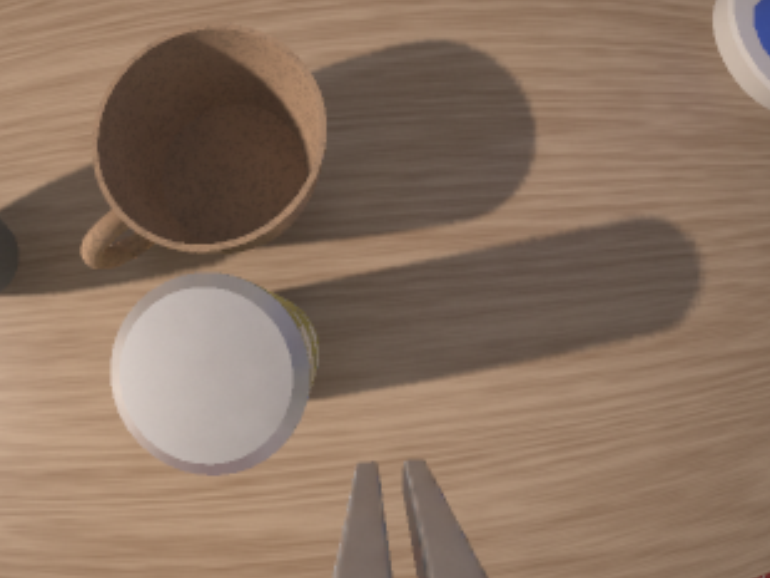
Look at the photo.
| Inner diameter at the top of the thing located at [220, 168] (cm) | 8 centimetres |
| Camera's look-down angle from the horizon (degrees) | 84 degrees |
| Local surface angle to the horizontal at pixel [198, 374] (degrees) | 0 degrees |
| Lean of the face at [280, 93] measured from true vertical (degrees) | 8 degrees |
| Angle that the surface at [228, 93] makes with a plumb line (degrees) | 11 degrees |
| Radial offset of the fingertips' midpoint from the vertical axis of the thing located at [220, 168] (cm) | 11 centimetres |
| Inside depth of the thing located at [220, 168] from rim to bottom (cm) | 7 centimetres |
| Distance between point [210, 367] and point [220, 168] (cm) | 16 centimetres |
